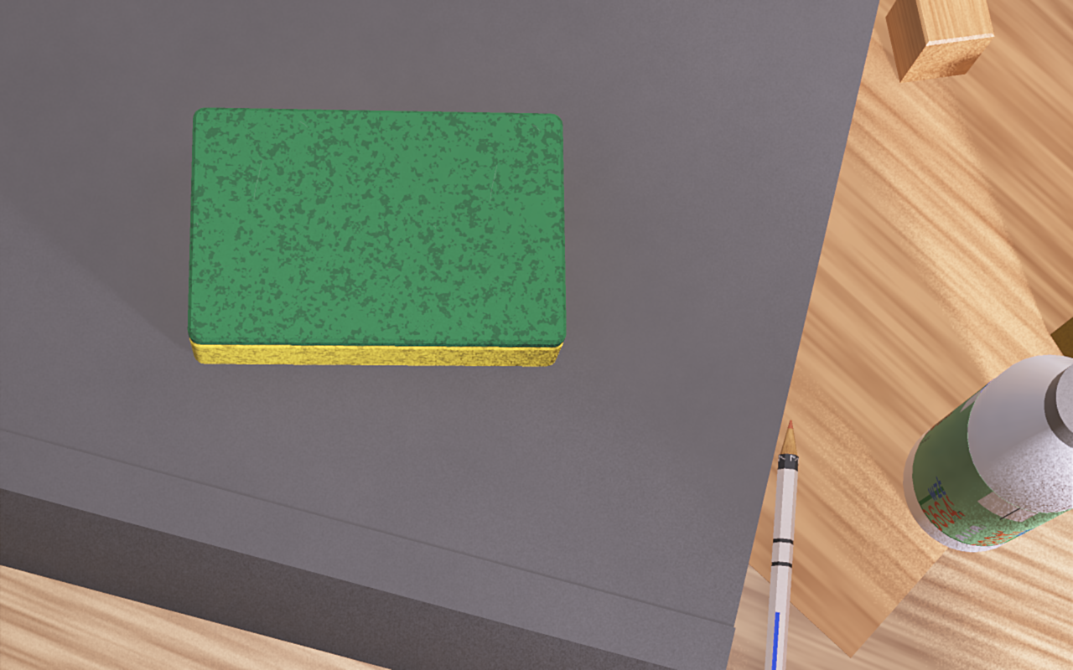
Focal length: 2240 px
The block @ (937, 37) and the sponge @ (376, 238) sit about 13 in from each other.
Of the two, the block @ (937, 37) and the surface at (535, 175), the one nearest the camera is the surface at (535, 175).
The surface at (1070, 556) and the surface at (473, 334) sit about 14 in from each other.
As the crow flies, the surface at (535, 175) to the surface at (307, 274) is 3 in.
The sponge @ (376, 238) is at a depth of 25 in.
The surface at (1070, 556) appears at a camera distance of 35 in.
